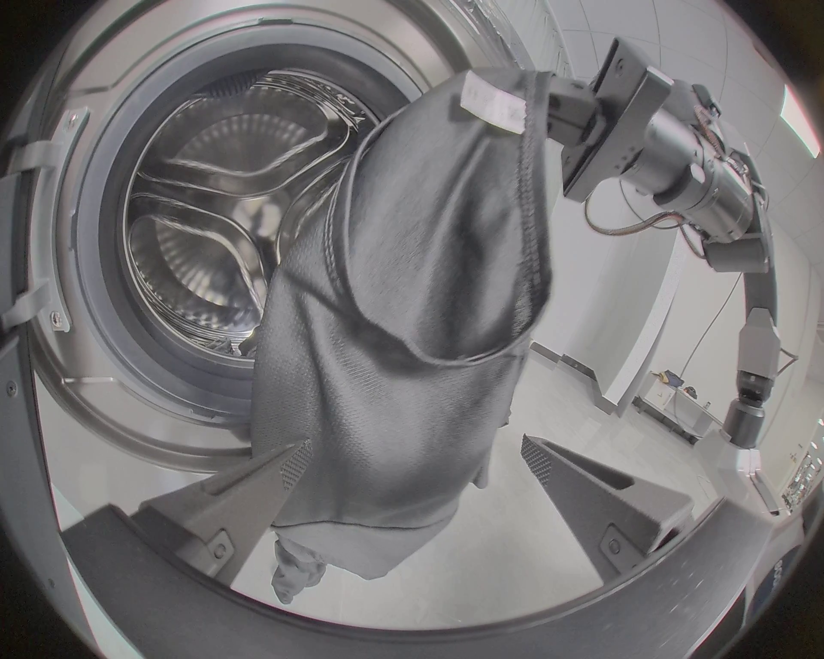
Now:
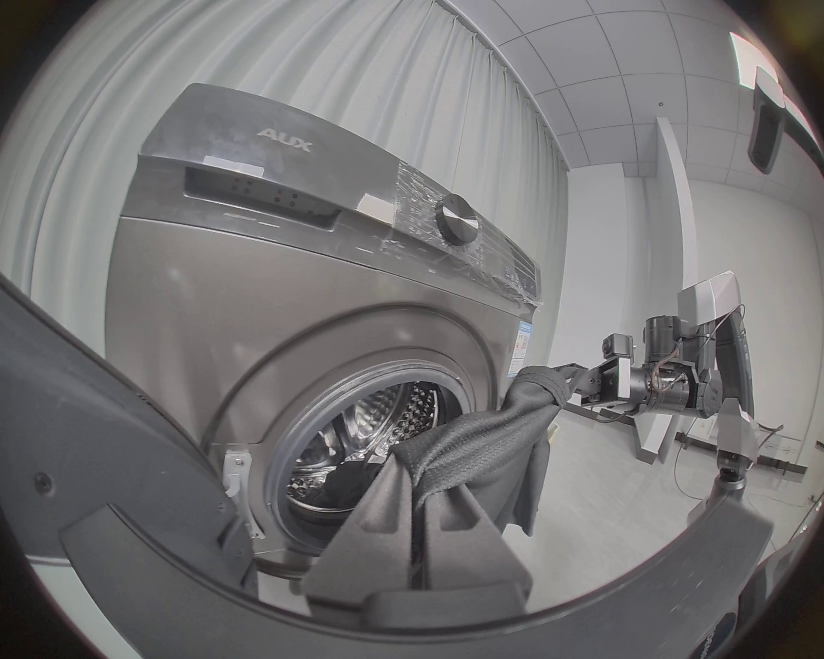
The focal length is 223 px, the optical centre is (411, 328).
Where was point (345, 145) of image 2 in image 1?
out of view
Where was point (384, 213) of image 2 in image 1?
out of view
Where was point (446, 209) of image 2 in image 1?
out of view
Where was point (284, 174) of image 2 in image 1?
out of view
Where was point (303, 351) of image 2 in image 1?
out of view
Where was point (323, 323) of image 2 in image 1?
out of view
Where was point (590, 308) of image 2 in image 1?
[572, 252]
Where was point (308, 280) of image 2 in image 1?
out of view
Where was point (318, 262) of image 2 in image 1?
out of view
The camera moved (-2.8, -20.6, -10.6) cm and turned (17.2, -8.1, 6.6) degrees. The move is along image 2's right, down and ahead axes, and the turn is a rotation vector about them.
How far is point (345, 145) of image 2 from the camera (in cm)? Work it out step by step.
Match in image 1: out of view, so can't triangulate
Depth: about 16.0 cm
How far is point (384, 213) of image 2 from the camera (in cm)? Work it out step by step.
Match in image 1: out of view, so can't triangulate
Depth: about 18.6 cm
